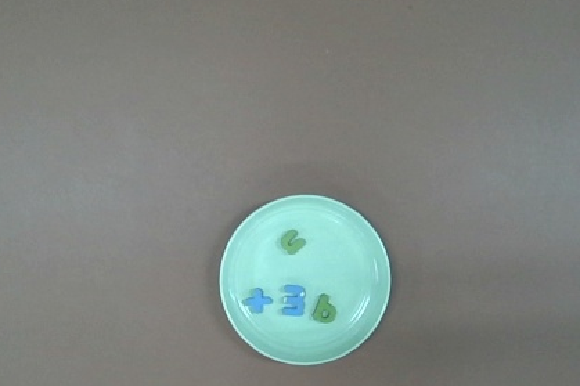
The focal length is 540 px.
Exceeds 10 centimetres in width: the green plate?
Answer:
Yes.
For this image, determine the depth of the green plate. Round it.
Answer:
65 centimetres.
